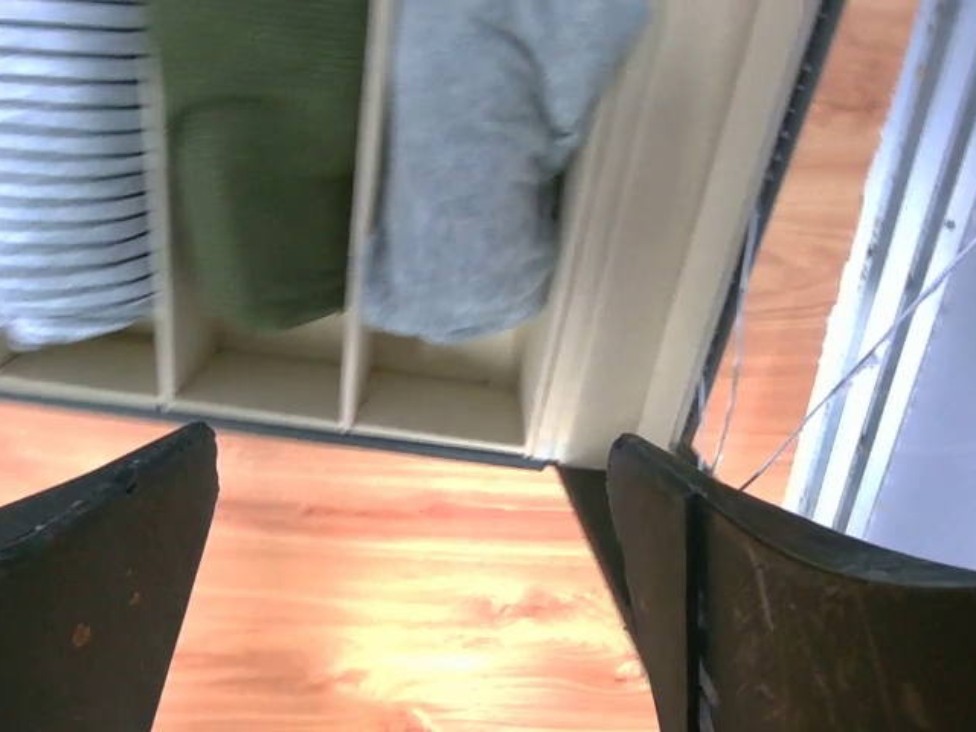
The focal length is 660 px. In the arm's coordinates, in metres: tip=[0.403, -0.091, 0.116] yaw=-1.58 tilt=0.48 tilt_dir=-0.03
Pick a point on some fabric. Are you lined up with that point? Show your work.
Fabric: pixel (261, 57)
Going straight down, the gripper lands at: (417, 350)
Error right in the picture ≈ -0.036 m
Error up in the picture ≈ 0.082 m
Picture right, in the arm's axes = (cos(yaw), sin(yaw)) = (cos(-1.58), sin(-1.58)) = (-0.009, -1.000)
Picture up, in the arm's axes = (-sin(yaw), cos(yaw)) = (1.000, -0.009)
Move = error right × picture right + error up × picture up = -0.036 × (-0.009, -1.000) + 0.082 × (1.000, -0.009) = (0.082, 0.035) m
Goal = tip + move = (0.403, -0.091) + (0.082, 0.035) = (0.485, -0.056) m
Length of the move = √(0.082² + 0.035²) = 0.089 m
Lined up (within 0.02 m)? 0.089 ≥ 0.02, so no
